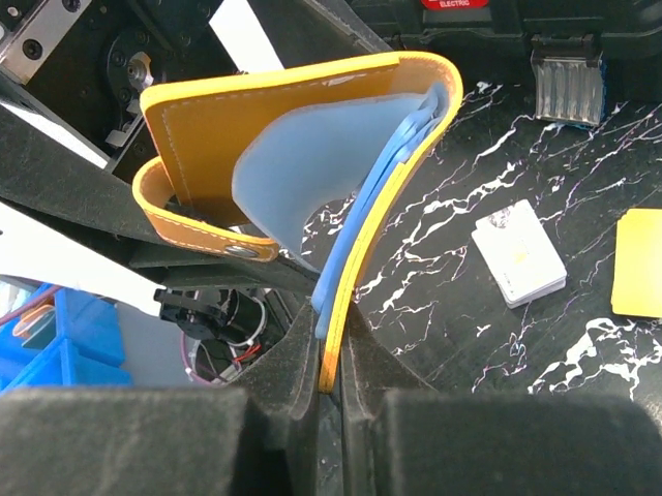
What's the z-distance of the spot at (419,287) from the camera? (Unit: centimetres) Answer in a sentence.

The distance between the lens and the spot at (419,287) is 48.0 centimetres.

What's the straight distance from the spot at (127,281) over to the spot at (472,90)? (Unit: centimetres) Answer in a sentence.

The distance separating the spot at (127,281) and the spot at (472,90) is roughly 46.6 centimetres.

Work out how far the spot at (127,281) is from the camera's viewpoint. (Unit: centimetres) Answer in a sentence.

From where the picture was taken, the spot at (127,281) is about 44.2 centimetres away.

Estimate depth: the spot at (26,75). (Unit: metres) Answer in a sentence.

The spot at (26,75) lies at roughly 0.138 metres from the camera.

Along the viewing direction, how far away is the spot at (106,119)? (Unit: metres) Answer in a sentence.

Along the camera's viewing axis, the spot at (106,119) is 0.169 metres out.

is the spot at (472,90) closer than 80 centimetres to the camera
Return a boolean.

true

